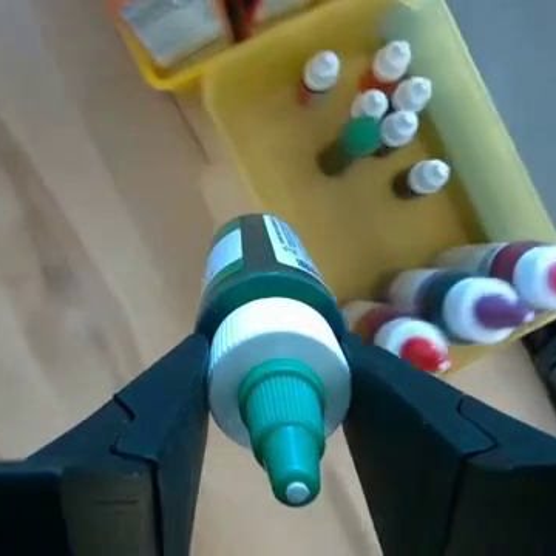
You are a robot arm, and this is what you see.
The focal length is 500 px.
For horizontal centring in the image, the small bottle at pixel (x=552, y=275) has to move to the left.
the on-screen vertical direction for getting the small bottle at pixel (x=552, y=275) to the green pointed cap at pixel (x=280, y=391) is down
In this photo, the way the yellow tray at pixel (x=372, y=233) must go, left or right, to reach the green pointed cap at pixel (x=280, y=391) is left.
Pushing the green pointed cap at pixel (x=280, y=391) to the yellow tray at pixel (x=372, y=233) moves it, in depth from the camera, farther
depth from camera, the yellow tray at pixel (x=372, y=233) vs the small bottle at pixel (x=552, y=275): farther
